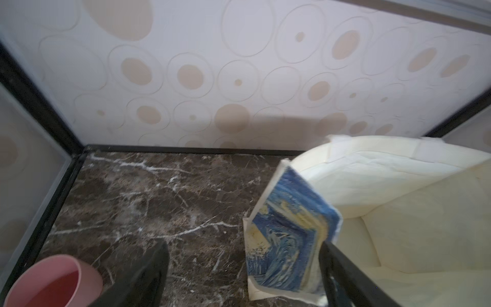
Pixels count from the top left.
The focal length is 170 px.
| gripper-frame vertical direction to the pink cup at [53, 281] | Down. |
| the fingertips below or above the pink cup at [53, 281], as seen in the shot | Above. |
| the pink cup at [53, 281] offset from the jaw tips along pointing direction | 9 cm. |
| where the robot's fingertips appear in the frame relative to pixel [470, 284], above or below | Above. |
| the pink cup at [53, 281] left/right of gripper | Left. |
